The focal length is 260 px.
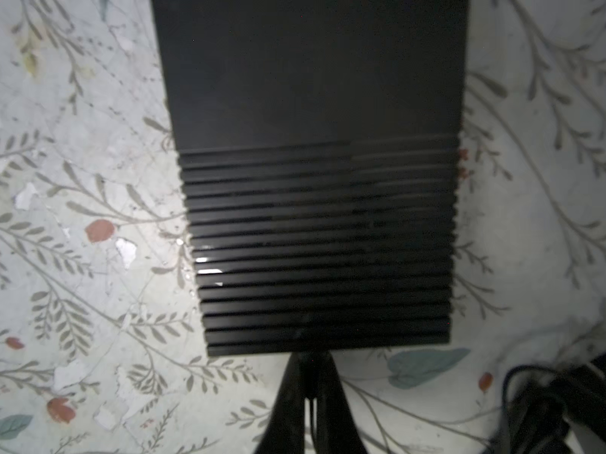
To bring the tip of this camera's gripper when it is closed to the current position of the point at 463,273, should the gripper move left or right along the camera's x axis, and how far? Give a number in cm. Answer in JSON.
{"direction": "right", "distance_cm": 5.6}

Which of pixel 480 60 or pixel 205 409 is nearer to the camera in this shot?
pixel 480 60

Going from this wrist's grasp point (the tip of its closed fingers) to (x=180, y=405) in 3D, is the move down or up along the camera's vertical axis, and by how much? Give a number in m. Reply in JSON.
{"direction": "down", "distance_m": 0.021}

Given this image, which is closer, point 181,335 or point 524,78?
point 524,78

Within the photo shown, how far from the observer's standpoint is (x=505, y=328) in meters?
0.096

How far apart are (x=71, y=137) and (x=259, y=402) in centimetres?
11.4

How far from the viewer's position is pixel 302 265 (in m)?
0.068

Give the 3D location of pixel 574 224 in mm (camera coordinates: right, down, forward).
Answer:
(94, -1, 85)

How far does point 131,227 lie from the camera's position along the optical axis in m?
0.092

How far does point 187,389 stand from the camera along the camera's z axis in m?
0.108

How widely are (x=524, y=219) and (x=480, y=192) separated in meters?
0.019

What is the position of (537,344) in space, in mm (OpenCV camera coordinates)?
(91, 43, 97)

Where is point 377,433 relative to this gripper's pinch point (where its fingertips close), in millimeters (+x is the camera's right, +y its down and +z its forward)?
(29, 34, 15)

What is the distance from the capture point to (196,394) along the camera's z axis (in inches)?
4.28

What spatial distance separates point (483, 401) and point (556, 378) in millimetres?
29

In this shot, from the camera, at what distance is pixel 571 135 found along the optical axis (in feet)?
0.257

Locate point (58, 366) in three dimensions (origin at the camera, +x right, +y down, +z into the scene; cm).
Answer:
(-9.9, 5.3, 10.8)

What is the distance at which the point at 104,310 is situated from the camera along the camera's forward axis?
0.101m

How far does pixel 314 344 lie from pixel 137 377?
8.4 cm

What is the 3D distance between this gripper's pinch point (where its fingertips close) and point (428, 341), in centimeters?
4.6

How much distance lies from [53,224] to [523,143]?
161 mm

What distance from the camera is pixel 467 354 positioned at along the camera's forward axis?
0.099 meters

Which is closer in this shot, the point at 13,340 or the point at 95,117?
the point at 95,117

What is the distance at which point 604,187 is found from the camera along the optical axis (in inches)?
3.22

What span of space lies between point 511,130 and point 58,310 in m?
0.172
